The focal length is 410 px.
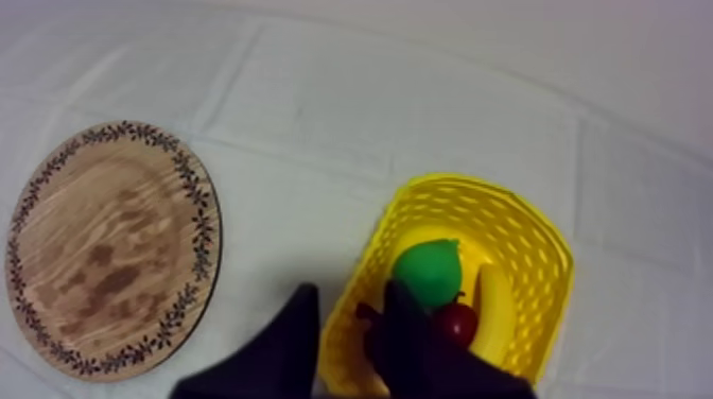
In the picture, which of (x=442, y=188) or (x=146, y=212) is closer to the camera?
(x=442, y=188)

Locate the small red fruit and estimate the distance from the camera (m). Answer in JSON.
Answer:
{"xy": [458, 321], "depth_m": 0.364}

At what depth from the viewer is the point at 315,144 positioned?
454 mm

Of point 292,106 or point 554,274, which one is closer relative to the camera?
point 554,274

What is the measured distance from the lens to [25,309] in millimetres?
351

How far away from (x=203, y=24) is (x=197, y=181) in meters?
0.243

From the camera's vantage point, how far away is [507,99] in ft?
1.631

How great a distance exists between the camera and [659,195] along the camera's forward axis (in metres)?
0.474

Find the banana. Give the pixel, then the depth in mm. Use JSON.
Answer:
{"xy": [493, 310], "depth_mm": 368}

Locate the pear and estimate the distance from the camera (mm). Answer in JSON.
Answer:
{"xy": [425, 271], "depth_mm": 369}

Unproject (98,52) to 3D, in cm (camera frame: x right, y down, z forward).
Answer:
(-39.2, -21.6, 47.8)

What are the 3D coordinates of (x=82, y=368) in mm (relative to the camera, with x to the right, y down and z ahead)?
(-306, 180, 338)

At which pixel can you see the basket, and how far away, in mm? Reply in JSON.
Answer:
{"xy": [531, 239], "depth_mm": 365}

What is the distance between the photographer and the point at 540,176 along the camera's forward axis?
0.465m

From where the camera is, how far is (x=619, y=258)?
1.440 ft

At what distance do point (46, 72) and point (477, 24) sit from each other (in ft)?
2.041

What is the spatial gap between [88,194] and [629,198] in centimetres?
68.1

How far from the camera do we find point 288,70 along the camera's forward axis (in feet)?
1.589

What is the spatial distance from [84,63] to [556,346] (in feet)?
2.358

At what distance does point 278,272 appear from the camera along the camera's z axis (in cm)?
40.5
